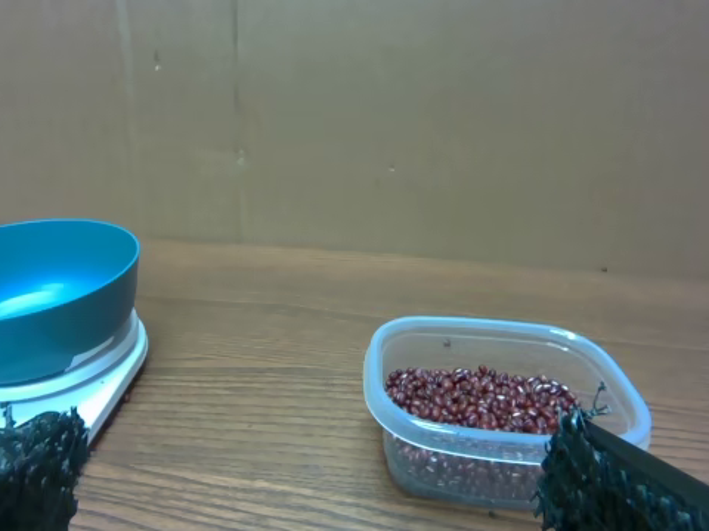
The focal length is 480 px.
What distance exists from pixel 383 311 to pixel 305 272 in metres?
0.120

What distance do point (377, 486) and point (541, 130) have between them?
17.42 inches

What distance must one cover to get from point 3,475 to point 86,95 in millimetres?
625

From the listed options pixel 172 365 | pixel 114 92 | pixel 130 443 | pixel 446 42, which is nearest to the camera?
pixel 130 443

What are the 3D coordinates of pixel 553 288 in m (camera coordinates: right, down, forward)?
(0.229, 0.026, 0.574)

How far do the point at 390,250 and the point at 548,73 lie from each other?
0.890 ft

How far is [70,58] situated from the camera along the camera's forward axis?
55.3 centimetres

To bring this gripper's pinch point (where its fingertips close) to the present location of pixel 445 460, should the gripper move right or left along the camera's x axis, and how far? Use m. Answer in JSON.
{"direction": "right", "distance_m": 0.057}

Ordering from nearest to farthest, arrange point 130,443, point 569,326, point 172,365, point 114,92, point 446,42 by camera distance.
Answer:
point 130,443
point 172,365
point 569,326
point 446,42
point 114,92

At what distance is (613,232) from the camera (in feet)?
2.009

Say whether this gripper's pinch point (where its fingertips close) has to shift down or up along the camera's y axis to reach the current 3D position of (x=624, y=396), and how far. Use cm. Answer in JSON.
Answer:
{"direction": "down", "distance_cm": 4.3}

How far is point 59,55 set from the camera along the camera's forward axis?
1.809 feet

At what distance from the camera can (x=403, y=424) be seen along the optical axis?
10.14 inches

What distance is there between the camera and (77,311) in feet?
0.964

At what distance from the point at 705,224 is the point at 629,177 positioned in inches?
4.48

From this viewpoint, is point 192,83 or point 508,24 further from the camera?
point 192,83

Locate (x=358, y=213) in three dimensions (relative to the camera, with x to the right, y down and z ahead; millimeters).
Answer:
(4, -67, 617)

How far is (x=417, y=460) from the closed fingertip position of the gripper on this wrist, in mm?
201

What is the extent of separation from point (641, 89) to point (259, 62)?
0.426 meters

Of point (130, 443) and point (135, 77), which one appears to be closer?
point (130, 443)

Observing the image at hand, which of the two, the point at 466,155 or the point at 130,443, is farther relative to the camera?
the point at 466,155

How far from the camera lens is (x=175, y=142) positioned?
1.935 ft

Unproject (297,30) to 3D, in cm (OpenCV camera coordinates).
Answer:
(-6.4, -26.5, 53.2)

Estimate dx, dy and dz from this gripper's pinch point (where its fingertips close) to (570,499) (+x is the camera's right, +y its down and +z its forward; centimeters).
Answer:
(4.7, 0.9, -0.2)

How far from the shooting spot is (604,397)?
312 millimetres

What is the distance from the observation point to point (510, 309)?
52.3 cm

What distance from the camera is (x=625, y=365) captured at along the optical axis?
0.445 m
